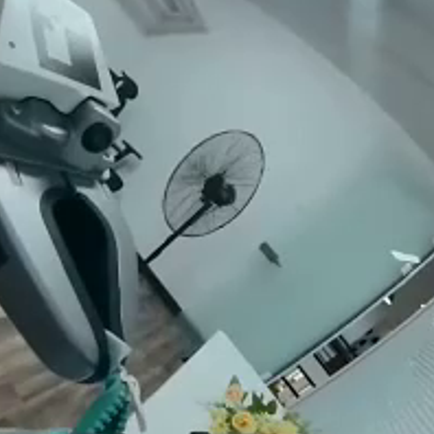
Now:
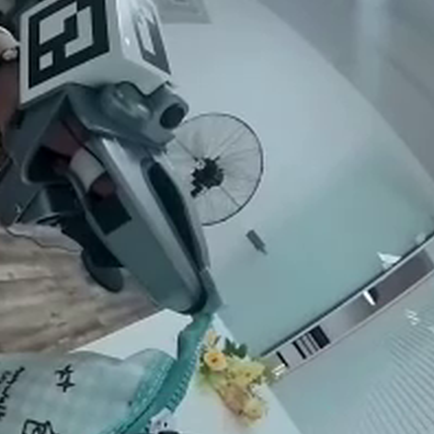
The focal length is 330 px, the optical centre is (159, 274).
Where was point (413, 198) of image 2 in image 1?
[428, 199]
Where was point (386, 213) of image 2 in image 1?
[401, 216]
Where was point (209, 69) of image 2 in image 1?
[210, 81]
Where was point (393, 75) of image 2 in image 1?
[398, 72]
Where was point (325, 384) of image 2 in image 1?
[357, 406]
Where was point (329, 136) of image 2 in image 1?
[338, 141]
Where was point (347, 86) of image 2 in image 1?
[352, 87]
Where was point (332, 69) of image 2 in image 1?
[334, 70]
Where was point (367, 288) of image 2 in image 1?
[387, 294]
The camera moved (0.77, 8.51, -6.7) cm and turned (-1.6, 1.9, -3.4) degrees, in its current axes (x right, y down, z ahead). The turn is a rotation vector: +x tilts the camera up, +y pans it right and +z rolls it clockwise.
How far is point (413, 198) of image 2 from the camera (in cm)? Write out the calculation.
Same point in image 1: (428, 199)
Lens distortion: too large to triangulate
Depth ≈ 223.1 cm
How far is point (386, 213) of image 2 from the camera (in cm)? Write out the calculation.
Same point in image 1: (401, 216)
Lens distortion: too large to triangulate
Depth ≈ 230.7 cm
